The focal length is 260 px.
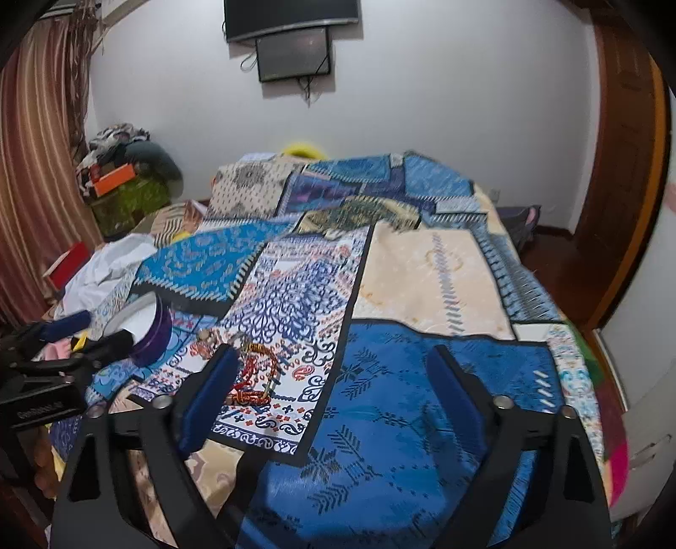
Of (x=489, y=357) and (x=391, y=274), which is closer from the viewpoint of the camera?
(x=489, y=357)

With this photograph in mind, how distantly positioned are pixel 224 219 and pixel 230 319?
486 mm

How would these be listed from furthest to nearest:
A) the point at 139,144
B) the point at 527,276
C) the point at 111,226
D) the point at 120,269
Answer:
the point at 111,226 > the point at 139,144 > the point at 120,269 > the point at 527,276

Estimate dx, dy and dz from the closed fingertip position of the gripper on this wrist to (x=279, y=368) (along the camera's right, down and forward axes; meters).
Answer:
(-0.040, 0.033, 0.064)

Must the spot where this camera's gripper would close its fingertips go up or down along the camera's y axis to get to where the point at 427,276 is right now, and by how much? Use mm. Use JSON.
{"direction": "up", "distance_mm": 40}

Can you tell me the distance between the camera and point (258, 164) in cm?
69.3

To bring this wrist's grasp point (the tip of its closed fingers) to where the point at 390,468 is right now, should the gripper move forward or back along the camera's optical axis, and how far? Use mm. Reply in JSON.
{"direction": "back", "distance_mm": 21}

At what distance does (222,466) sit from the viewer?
0.110 m

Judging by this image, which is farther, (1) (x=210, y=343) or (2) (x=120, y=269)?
(2) (x=120, y=269)

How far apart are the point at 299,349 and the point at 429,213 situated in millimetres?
466

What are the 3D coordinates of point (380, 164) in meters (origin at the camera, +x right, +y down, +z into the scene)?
(0.170, -0.382, 0.795)

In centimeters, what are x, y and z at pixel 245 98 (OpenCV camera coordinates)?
(-49.5, -106.6, 120.7)

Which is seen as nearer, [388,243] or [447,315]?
[447,315]

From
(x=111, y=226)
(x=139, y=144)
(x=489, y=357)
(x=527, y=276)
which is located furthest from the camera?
(x=111, y=226)

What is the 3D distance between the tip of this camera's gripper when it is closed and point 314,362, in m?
0.074

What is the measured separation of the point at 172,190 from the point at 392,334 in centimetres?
198.7

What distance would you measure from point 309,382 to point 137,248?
1.010 meters

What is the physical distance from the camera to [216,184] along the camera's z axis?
2.244ft

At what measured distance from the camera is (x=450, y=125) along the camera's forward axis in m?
1.197

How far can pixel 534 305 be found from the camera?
0.237 m

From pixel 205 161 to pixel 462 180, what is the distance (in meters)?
1.546

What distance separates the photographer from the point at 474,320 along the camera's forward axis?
22.8 cm

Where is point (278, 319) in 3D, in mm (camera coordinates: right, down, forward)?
(-46, 36, 232)

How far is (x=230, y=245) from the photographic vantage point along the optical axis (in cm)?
42.3

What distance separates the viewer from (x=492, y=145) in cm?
121.7

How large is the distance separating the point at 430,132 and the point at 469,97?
0.348 m

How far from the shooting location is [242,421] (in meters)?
0.145
